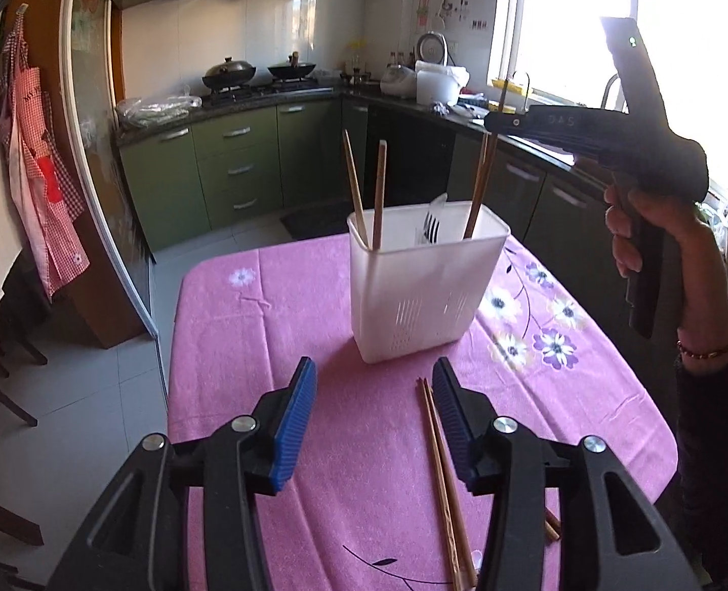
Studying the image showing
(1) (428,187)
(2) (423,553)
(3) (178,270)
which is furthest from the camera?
(3) (178,270)

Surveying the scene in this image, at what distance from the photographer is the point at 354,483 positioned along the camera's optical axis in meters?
0.245

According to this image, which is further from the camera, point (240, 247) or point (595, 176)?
point (240, 247)

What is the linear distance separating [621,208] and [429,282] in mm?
172

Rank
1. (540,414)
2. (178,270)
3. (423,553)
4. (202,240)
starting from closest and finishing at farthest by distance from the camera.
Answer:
(423,553)
(540,414)
(178,270)
(202,240)

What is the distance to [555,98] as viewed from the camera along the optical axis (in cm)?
111.9

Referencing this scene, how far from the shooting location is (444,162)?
1141 millimetres

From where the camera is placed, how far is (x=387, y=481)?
0.814ft

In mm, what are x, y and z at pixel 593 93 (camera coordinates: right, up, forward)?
(1090, 961, 940)

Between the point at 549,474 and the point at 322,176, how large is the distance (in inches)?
78.49

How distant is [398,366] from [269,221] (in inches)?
70.00

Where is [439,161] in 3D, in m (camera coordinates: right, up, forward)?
(0.307, 0.548, 1.163)

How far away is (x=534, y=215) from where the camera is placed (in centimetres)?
88.8

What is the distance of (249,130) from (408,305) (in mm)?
1569

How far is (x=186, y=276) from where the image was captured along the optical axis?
0.436m

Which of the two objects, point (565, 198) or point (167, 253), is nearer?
point (565, 198)

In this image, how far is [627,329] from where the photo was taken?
0.700 metres

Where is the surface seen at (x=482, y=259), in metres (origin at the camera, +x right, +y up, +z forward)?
(0.108, 0.033, 0.271)

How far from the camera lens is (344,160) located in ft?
5.953

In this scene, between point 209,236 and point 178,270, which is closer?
point 178,270

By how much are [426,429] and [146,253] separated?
5.947 ft

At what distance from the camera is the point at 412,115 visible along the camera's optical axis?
116.8 centimetres

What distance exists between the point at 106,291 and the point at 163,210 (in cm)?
65.8
